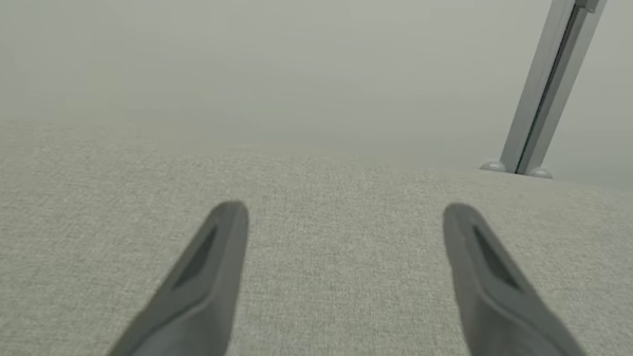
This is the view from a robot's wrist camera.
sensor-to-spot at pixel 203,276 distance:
85 mm
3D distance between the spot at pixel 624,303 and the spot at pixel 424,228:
127 mm
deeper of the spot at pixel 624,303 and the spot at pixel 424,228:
the spot at pixel 424,228
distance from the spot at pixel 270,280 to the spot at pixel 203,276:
200 mm
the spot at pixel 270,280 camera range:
281 mm
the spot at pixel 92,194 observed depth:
347 mm
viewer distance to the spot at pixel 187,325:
78 mm
